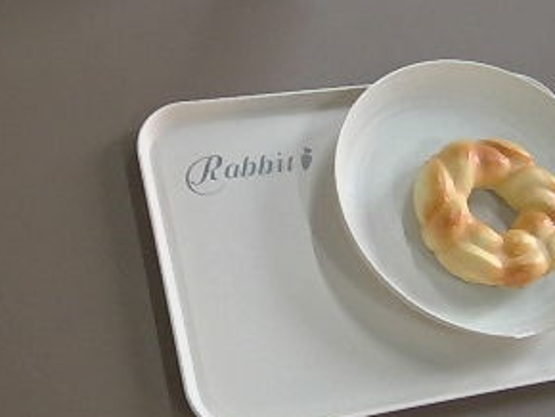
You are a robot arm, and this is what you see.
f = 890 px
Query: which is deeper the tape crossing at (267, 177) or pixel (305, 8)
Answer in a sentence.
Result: This image doesn't seem to have a tape crossing in it.
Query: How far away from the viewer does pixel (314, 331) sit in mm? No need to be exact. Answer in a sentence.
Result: Seen from the camera, pixel (314, 331) lies at a depth of 527 mm.
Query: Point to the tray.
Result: (255, 326)
